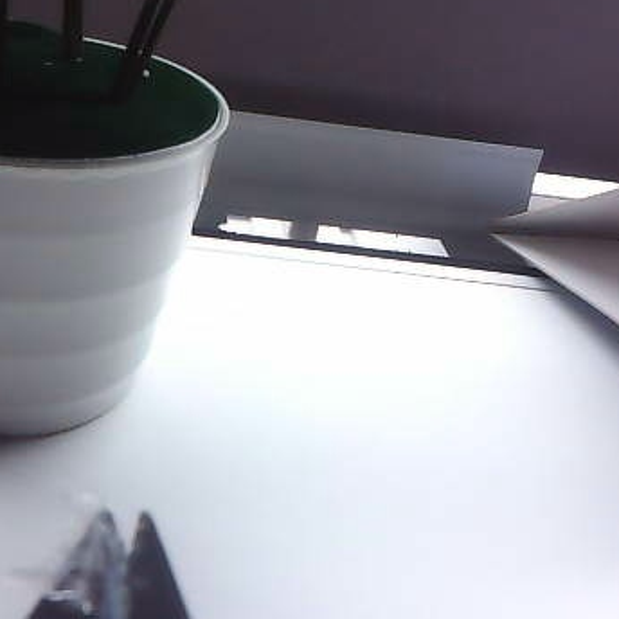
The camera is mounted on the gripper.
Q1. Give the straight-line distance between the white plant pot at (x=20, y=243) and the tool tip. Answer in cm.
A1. 20 cm

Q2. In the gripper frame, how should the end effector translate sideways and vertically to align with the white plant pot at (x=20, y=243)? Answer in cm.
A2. left: 5 cm and down: 7 cm

